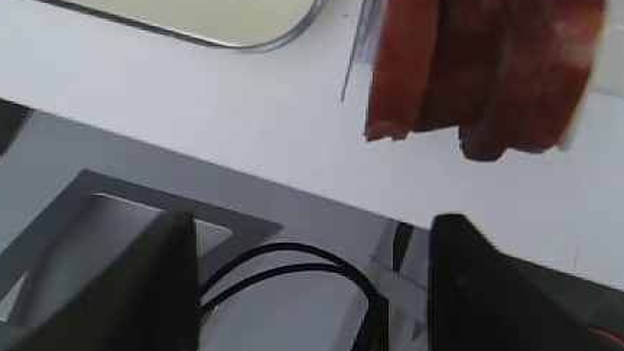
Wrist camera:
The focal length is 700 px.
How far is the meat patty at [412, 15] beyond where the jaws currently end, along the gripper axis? About 4.8 cm.
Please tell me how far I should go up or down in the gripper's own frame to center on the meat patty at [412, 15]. The gripper should go 3.0 cm up.
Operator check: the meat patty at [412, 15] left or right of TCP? My answer: right.
